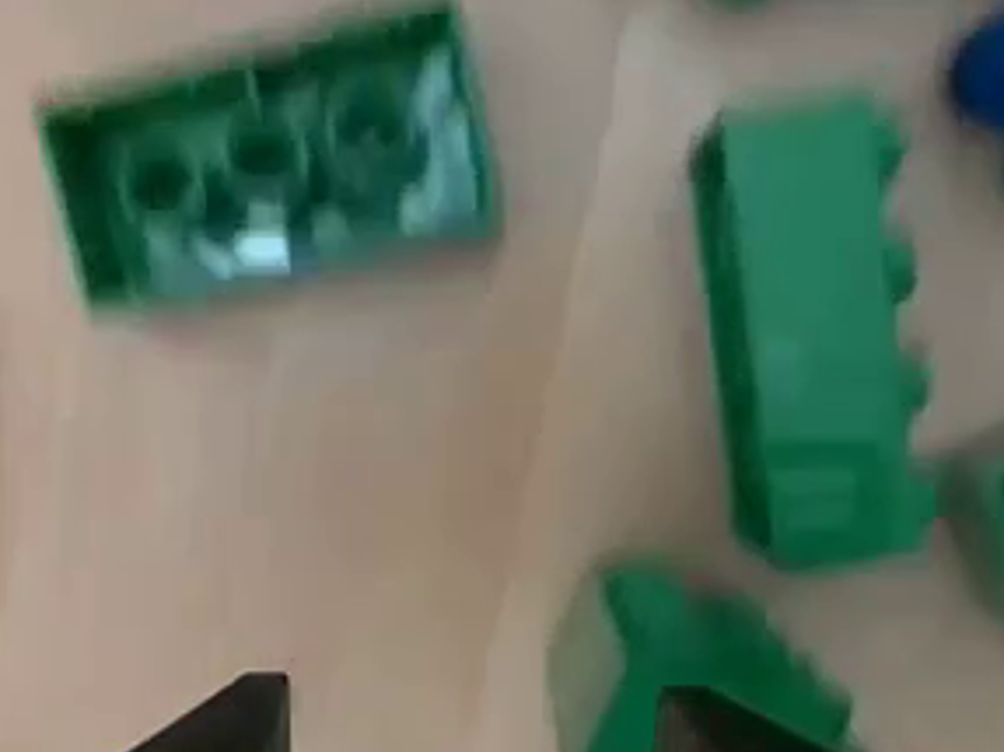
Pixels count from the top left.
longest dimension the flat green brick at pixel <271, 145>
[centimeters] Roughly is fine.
6

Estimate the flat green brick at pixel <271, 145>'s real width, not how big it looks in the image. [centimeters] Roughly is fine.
3

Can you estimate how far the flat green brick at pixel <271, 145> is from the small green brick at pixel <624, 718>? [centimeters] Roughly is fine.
10

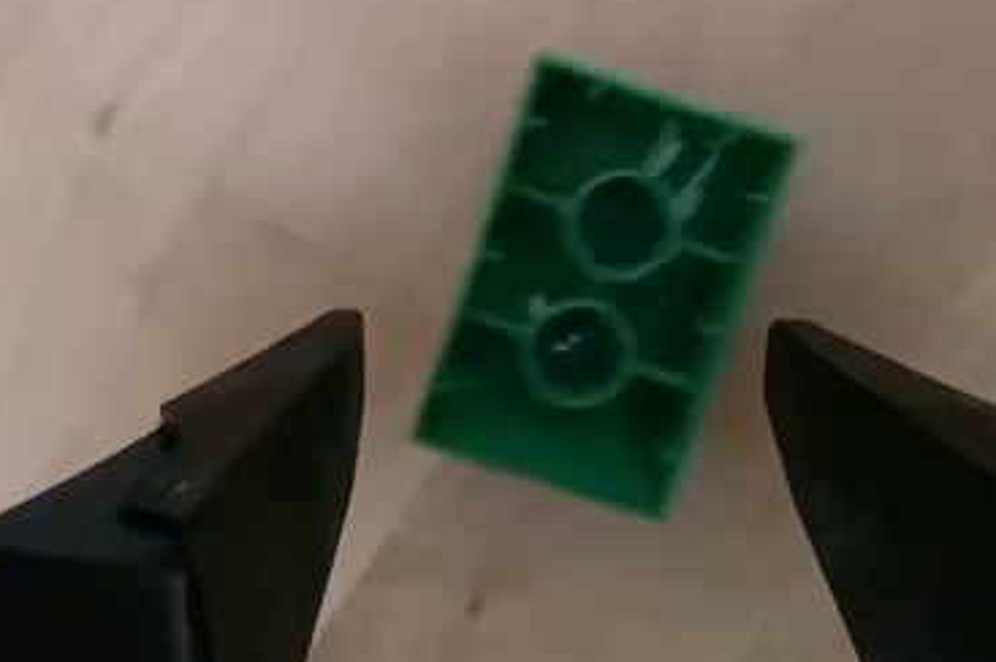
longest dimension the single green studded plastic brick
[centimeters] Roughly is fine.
5

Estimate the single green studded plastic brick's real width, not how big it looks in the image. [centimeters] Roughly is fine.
4

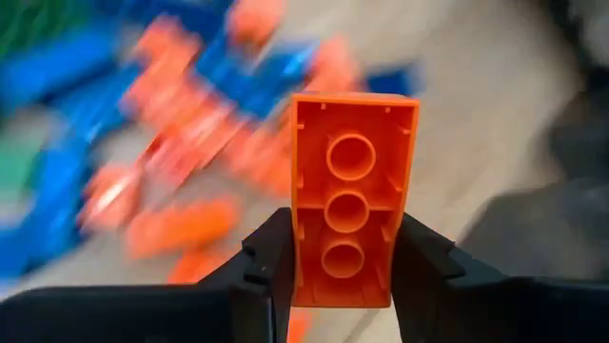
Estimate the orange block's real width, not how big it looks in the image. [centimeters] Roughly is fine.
3

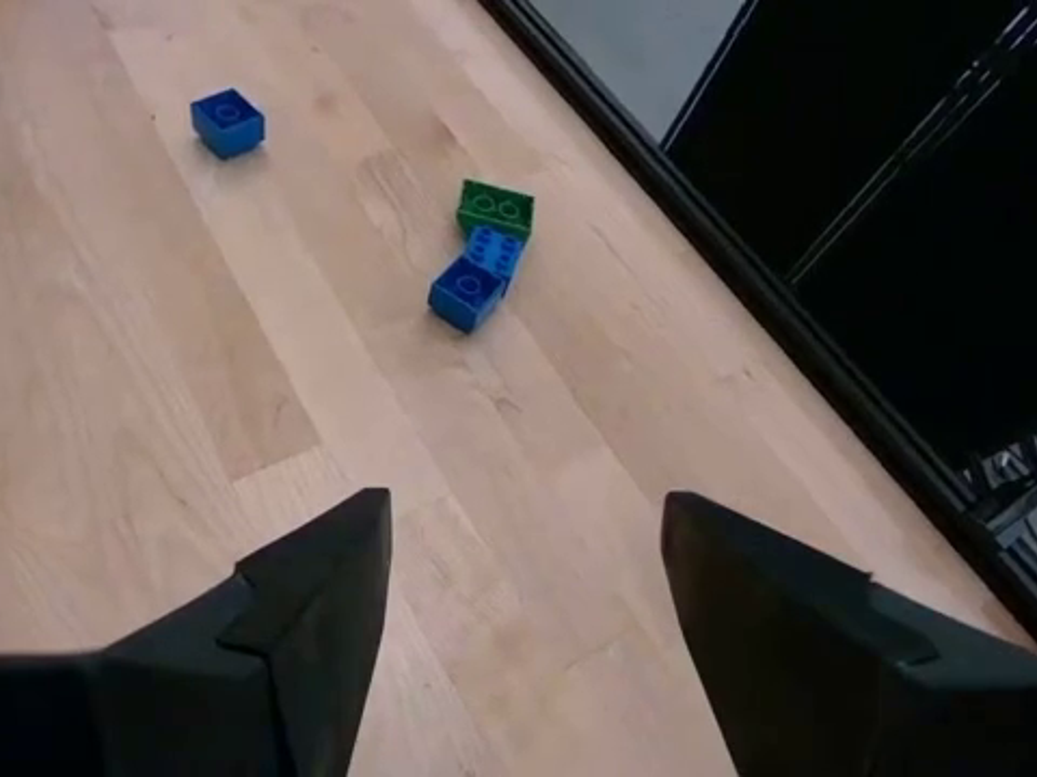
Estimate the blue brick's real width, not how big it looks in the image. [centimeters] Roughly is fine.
4

